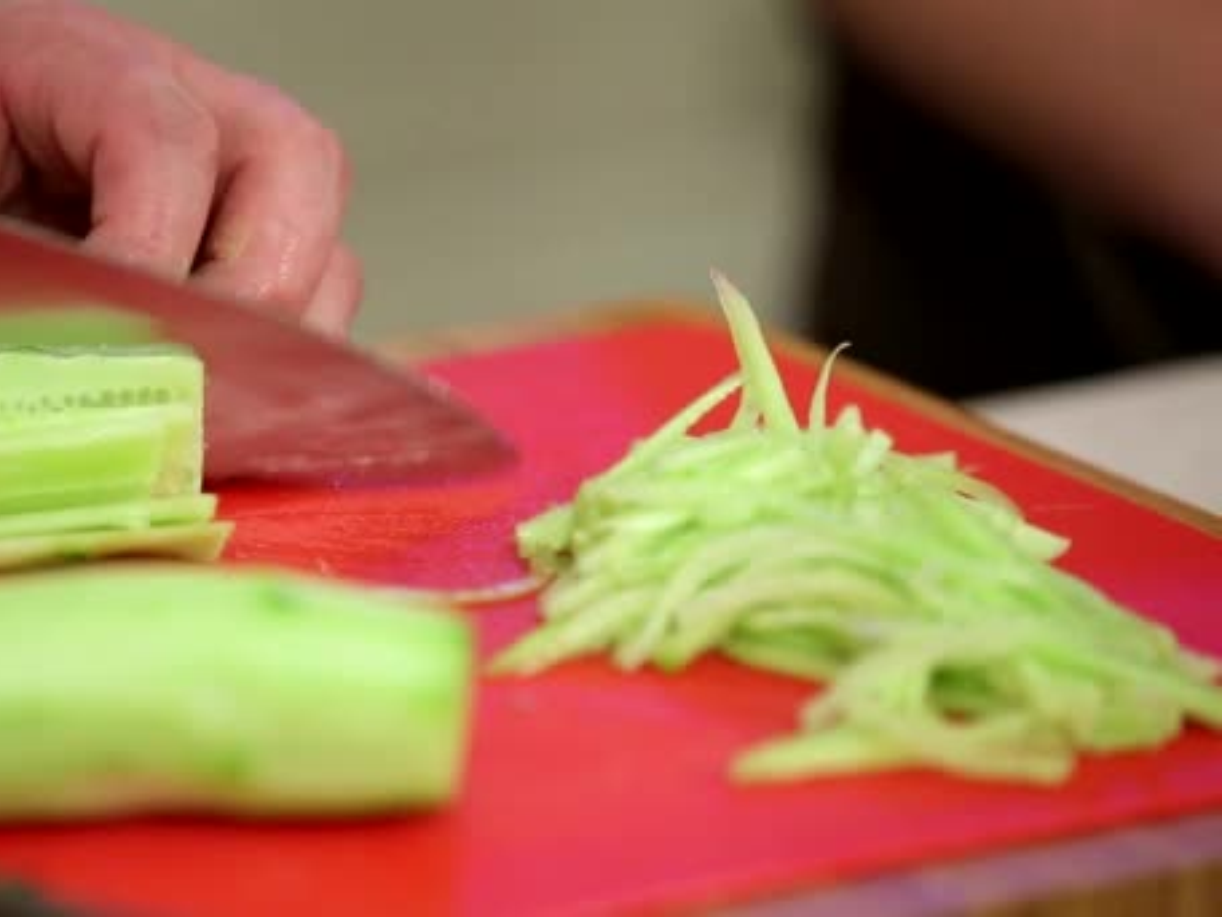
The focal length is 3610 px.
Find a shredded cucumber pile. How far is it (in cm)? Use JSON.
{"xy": [853, 596], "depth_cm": 63.2}
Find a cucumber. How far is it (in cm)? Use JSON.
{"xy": [84, 701], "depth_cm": 56.3}
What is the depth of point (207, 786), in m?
0.570
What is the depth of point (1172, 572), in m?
0.697
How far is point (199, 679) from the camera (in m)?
0.563
